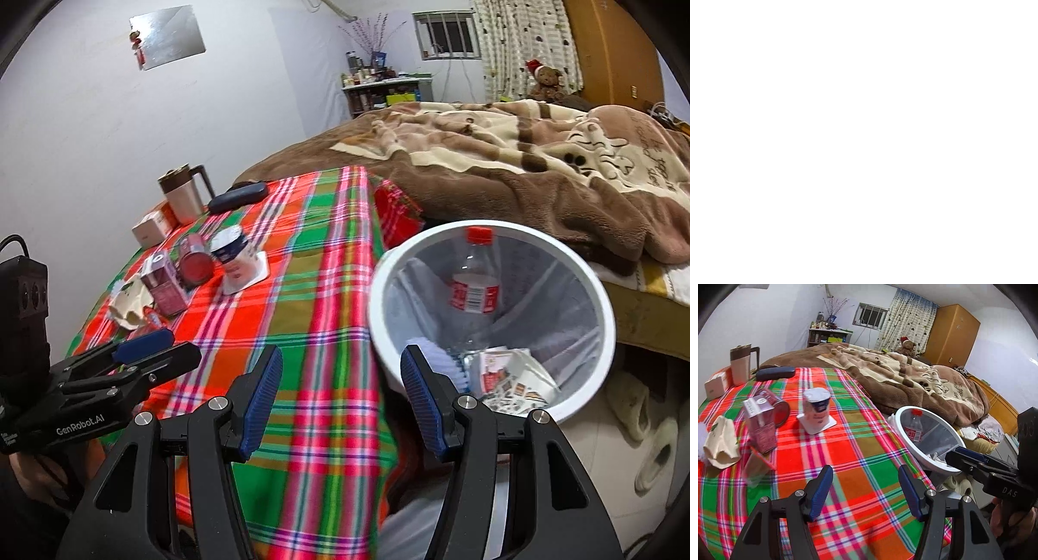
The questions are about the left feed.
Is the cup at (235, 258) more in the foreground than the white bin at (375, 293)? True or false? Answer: false
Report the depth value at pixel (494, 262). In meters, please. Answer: 0.294 m
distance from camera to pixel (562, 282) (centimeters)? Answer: 21.8 cm
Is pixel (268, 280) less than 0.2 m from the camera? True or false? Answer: false
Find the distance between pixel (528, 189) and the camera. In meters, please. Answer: 0.389 m
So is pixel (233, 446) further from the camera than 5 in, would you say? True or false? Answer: false
